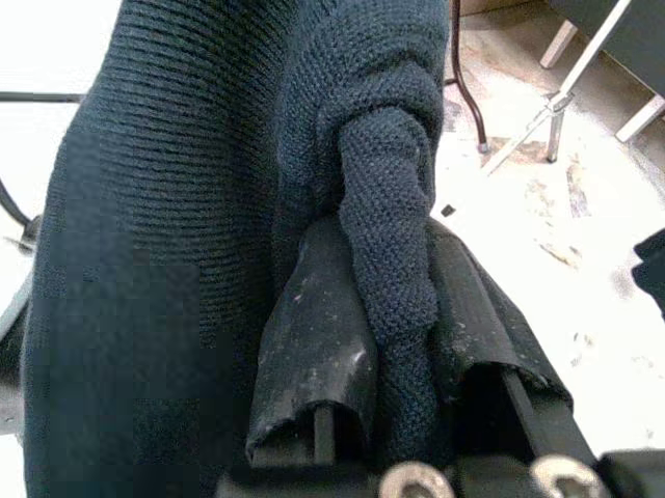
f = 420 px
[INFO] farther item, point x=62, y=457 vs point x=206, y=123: Point x=62, y=457.
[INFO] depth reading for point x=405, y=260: 6.0 cm.
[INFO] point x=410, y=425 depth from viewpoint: 5.7 cm.
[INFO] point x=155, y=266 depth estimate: 8.4 cm.
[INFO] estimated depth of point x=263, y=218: 9.5 cm.
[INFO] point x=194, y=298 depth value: 8.9 cm.
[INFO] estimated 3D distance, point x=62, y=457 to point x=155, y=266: 6.5 cm.
